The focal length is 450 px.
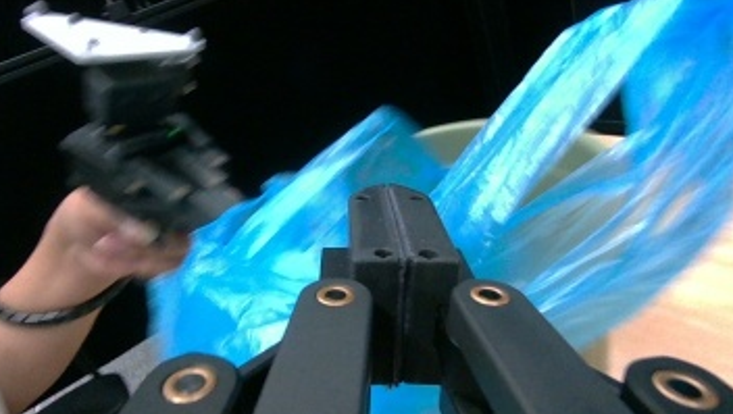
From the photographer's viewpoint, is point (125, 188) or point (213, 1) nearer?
point (125, 188)

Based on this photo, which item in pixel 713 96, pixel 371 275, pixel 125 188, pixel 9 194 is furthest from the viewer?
pixel 9 194

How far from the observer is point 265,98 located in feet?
4.011

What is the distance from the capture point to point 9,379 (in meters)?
0.372

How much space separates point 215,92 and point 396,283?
46.29 inches

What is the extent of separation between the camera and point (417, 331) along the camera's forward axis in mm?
83

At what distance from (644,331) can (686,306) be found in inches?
1.68

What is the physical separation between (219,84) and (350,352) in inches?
47.13

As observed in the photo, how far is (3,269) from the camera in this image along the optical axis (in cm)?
99.7

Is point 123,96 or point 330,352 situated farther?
point 123,96

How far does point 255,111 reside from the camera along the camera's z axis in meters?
1.215

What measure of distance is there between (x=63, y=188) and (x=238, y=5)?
618 mm

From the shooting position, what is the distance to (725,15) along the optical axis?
0.134m

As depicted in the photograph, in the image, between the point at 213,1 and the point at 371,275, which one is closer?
the point at 371,275

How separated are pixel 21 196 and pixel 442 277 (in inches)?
47.30

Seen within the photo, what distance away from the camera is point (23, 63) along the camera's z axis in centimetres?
91.0

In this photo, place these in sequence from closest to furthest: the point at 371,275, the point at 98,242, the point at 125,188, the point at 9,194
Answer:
the point at 371,275 → the point at 125,188 → the point at 98,242 → the point at 9,194

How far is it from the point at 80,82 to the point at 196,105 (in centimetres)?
26.2

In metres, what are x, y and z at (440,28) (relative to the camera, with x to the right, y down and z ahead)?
(0.240, -0.588, 1.494)

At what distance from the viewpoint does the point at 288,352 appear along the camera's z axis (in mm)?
60

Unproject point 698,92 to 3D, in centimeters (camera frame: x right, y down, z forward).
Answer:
(9.4, -3.2, 13.3)

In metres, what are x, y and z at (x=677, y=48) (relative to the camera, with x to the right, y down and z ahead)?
(0.091, -0.046, 0.136)

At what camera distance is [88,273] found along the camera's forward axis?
0.316 m
